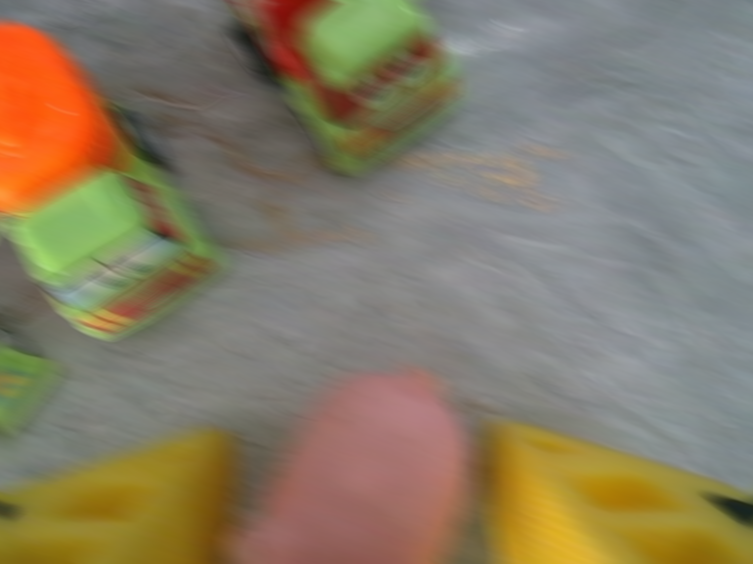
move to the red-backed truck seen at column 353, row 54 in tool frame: 0.1 centimetres to the left / 6.8 centimetres up / 1.7 centimetres forward
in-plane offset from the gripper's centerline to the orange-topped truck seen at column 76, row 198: 4.5 centimetres to the left / 4.8 centimetres up
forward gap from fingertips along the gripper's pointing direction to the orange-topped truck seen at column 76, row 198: 0.6 centimetres
